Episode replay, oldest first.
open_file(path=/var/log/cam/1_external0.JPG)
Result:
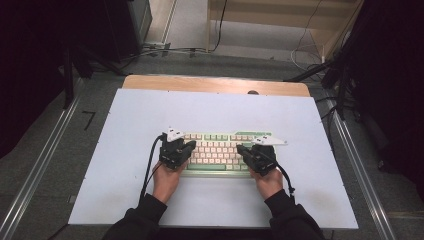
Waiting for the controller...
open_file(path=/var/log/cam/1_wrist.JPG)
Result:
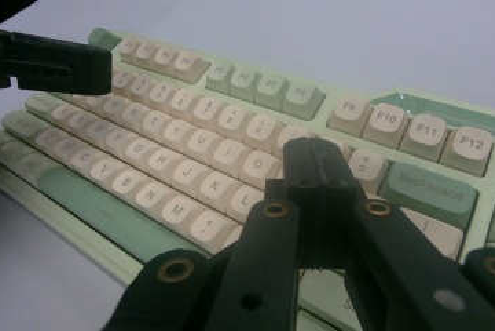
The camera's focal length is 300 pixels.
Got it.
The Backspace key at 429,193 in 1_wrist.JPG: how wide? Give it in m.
0.018 m
